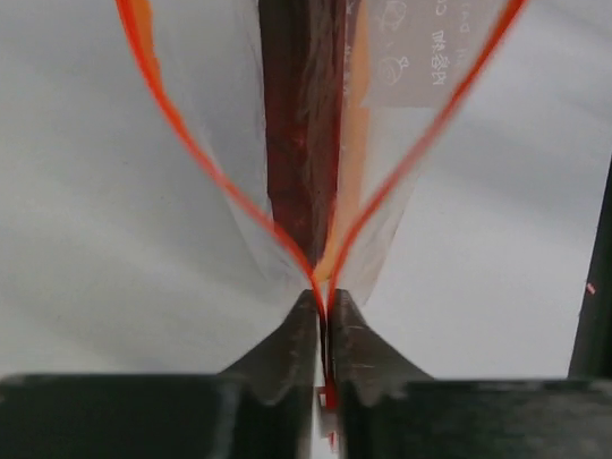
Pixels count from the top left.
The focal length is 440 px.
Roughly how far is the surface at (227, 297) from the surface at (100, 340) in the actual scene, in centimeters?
7.3
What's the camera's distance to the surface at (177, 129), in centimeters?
30.1
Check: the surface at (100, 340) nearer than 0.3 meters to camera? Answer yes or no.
Yes
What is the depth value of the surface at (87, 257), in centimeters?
26.5
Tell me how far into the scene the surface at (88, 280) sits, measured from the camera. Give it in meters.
0.260
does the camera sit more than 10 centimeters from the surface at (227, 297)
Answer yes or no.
Yes
